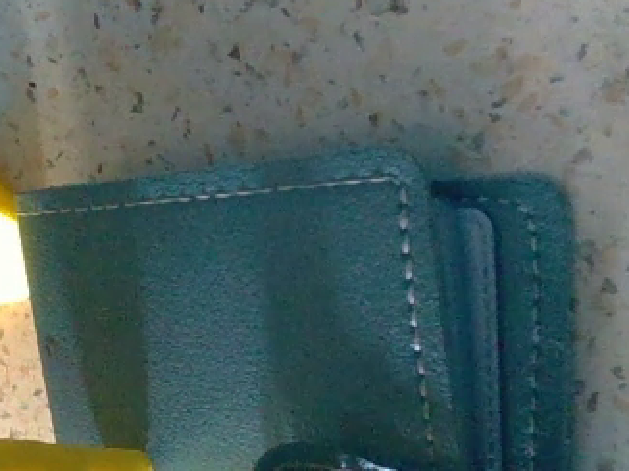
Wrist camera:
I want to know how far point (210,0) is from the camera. 11.3 centimetres from the camera.
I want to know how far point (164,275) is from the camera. 10.5 centimetres from the camera.
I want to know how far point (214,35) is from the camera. 11.4 centimetres from the camera.
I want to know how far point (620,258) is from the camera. 9.6 centimetres from the camera.
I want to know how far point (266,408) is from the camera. 10.2 centimetres from the camera.
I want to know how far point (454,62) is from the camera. 10.0 centimetres from the camera.
